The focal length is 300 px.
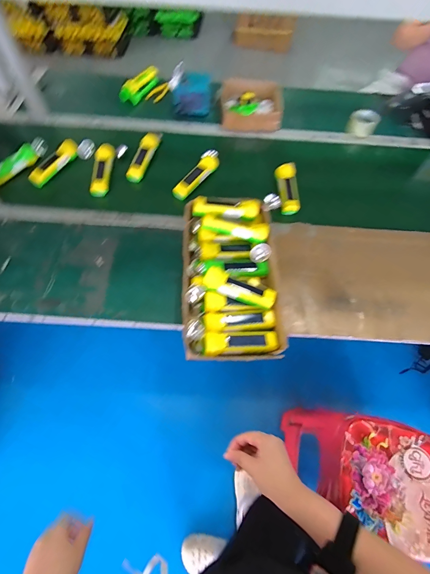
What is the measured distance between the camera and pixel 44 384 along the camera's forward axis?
1.444 m

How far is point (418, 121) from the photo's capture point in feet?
3.632

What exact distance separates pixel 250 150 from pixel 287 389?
3.275ft

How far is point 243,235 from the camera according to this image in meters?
0.757

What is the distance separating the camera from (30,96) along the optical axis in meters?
1.101

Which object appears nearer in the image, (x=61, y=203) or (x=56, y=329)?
(x=61, y=203)

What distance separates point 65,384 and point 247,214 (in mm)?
1283

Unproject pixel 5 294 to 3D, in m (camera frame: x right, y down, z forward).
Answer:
(-0.517, 0.018, 0.732)

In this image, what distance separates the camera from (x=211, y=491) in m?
1.241

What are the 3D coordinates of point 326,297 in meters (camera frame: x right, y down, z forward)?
(0.288, 0.026, 0.769)

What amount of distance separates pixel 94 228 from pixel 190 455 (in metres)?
1.082

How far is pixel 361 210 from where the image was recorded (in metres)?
0.943

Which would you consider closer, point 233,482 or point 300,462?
point 300,462

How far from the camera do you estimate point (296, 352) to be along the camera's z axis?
1316 millimetres

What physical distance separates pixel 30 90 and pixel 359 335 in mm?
1376

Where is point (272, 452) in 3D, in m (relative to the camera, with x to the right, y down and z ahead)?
(0.081, 0.234, 0.421)

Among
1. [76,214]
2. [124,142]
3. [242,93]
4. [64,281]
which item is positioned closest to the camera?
[64,281]

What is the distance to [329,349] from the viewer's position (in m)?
1.316

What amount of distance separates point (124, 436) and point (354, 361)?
1.155 meters

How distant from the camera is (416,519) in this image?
28.31 inches

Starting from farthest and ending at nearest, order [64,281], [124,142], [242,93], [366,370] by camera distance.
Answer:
[366,370], [242,93], [124,142], [64,281]

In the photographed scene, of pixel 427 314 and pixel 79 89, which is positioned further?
pixel 79 89

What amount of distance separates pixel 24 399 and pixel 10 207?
40.04 inches
